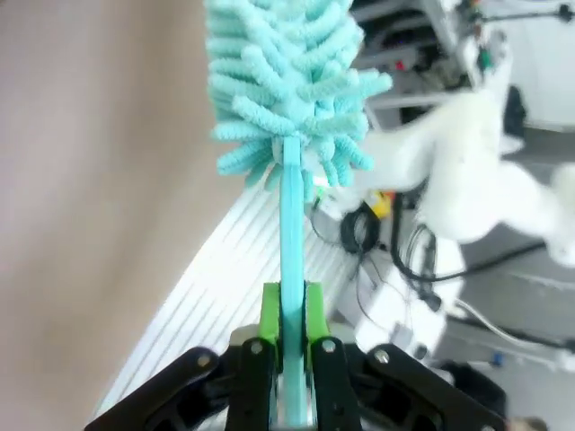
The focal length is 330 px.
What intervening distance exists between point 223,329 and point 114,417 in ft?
1.937

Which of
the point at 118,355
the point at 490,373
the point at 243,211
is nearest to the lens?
the point at 118,355

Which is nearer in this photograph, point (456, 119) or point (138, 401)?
point (138, 401)

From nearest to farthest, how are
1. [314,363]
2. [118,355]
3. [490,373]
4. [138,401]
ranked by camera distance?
[138,401] < [314,363] < [118,355] < [490,373]

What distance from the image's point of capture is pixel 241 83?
11.7 centimetres

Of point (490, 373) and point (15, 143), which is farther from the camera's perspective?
point (490, 373)

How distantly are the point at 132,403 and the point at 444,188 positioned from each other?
0.479m

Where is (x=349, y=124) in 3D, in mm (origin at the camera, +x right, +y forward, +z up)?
(24, 123, 38)

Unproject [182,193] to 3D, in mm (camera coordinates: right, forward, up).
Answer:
(-131, 393, 34)

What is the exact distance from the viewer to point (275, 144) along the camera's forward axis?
0.126 m

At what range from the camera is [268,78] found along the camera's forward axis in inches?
4.32

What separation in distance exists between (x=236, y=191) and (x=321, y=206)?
1.006 feet

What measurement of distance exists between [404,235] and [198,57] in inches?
27.12

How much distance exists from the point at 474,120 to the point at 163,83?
0.450 meters

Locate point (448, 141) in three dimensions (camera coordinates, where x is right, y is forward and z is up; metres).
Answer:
(0.250, 0.457, 0.124)

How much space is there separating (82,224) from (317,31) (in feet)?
1.056

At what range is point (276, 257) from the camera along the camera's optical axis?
694 millimetres

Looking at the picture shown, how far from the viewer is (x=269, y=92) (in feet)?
0.379

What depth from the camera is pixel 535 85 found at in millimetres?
2259

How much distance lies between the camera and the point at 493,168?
0.434 meters

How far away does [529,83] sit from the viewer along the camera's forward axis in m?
2.270

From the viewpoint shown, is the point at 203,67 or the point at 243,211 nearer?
the point at 203,67

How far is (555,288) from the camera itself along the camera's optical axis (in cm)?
187.4
